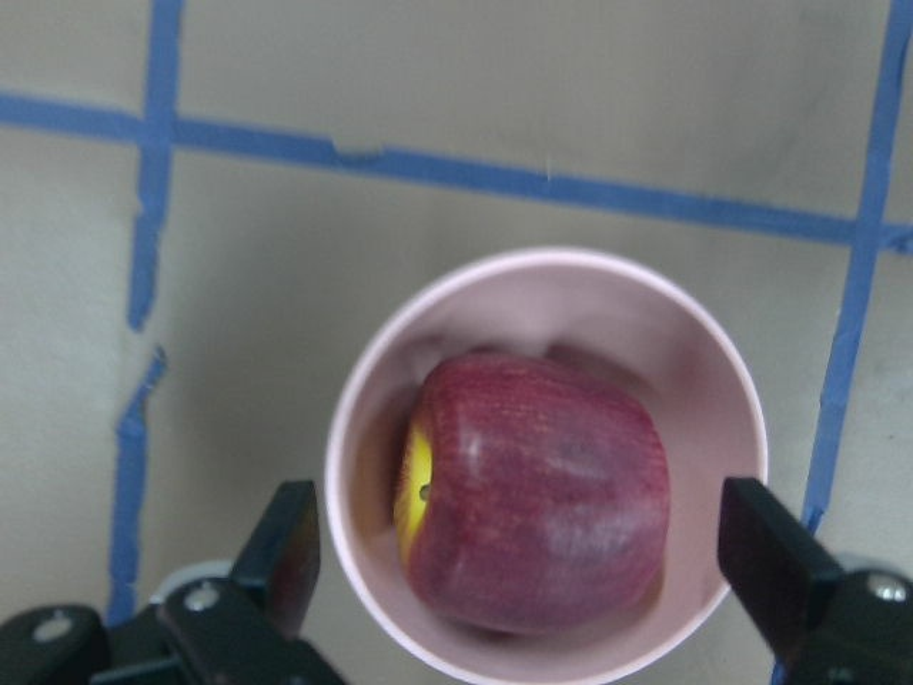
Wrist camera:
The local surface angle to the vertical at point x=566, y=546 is 83 deg.
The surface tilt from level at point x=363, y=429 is 58 deg.
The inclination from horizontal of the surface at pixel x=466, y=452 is 24 deg.
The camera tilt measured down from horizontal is 82 deg.
